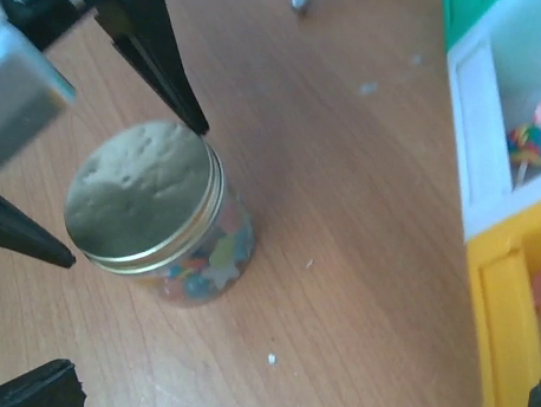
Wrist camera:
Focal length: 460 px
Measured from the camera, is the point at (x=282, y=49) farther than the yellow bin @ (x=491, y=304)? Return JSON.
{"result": true}
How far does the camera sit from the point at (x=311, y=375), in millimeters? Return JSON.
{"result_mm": 229}
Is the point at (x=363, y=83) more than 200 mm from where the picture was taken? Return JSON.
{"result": true}
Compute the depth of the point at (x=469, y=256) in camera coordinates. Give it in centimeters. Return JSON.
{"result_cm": 20.2}
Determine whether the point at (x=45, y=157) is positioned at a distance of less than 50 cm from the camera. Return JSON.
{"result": true}
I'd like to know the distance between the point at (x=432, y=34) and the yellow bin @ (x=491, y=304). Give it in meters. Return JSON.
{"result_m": 0.208}
